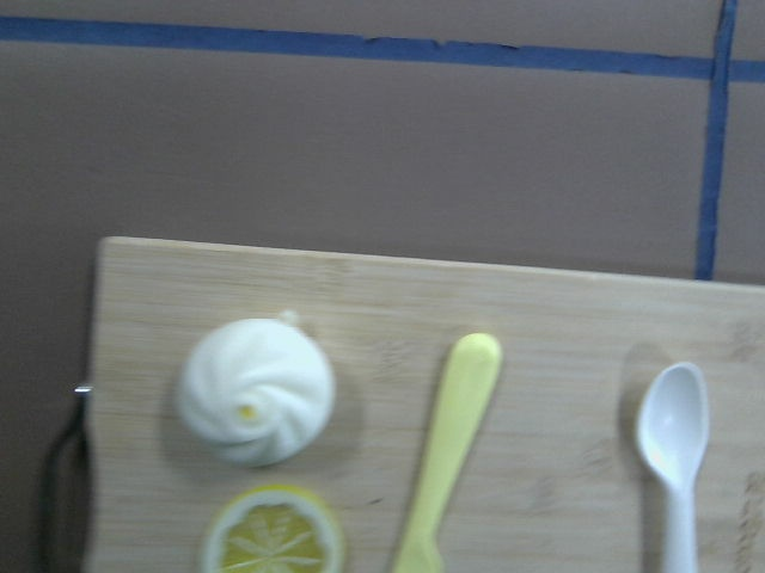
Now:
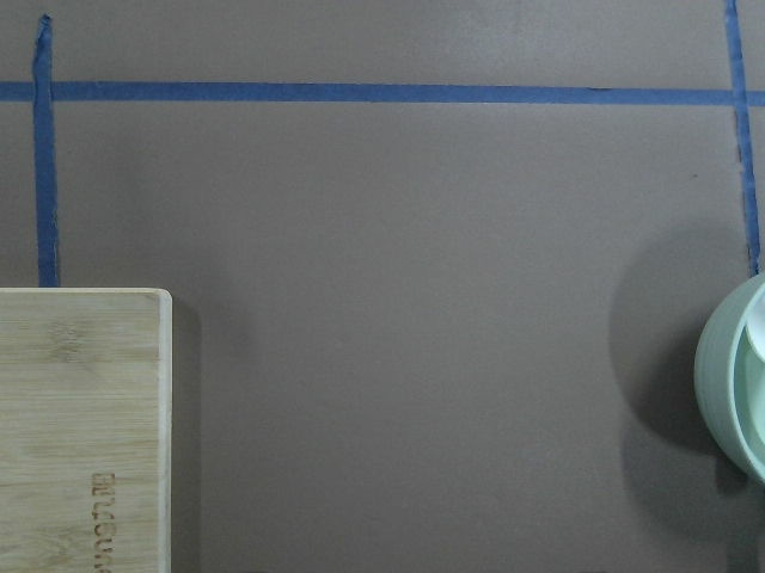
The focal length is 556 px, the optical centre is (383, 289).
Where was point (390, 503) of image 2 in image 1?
out of view
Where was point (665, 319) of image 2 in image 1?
out of view
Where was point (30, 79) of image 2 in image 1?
[710, 55]
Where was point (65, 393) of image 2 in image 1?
[738, 393]
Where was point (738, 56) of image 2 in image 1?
out of view
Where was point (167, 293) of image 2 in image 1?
out of view
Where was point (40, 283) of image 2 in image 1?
[696, 275]
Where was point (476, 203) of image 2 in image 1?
out of view
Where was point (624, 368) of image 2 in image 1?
out of view
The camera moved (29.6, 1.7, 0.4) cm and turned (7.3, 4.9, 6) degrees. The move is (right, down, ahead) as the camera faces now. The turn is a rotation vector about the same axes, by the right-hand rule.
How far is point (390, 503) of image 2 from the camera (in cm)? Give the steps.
In image 1: out of view, so can't triangulate
Estimated depth ~ 29.8 cm
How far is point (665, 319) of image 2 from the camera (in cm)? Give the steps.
In image 1: out of view, so can't triangulate
Estimated depth ~ 33.1 cm
